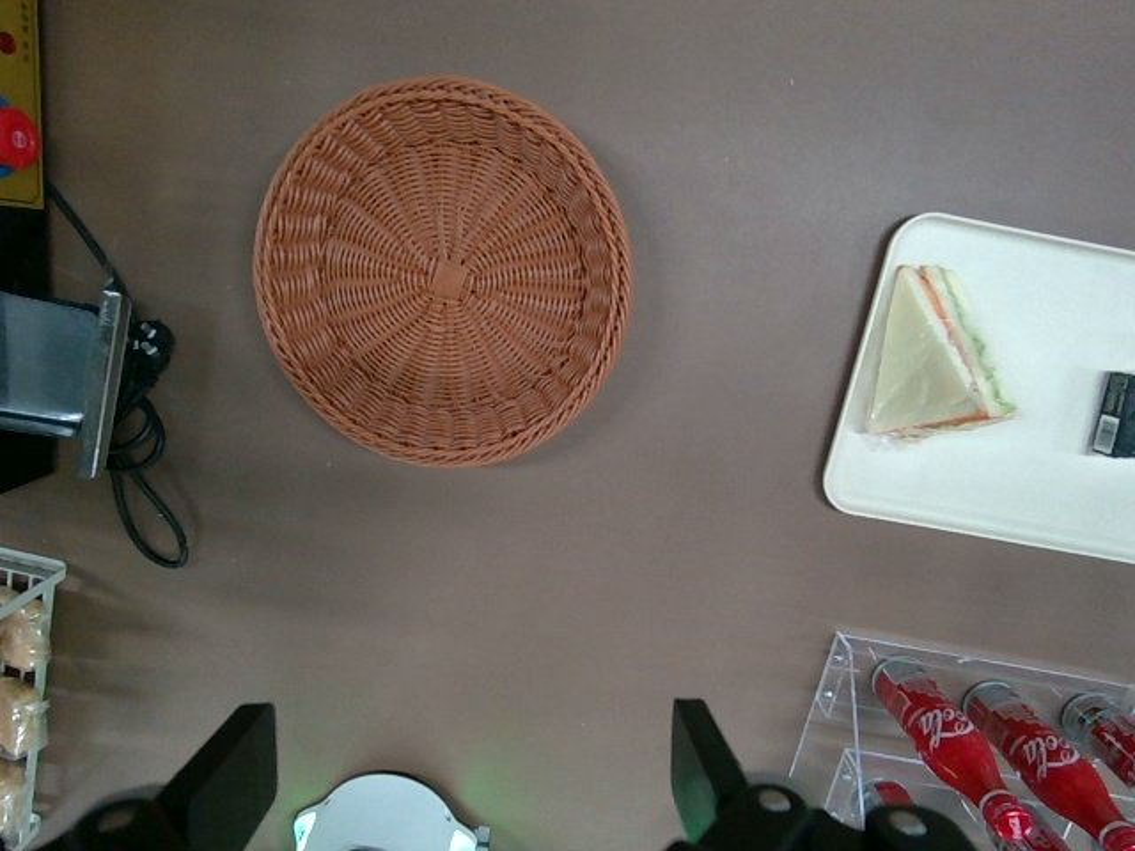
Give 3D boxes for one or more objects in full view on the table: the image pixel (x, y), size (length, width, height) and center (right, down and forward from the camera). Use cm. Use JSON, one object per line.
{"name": "round wicker basket", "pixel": [442, 266], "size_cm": [28.4, 28.0, 5.9], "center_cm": [-9.4, -11.5, 55.6]}

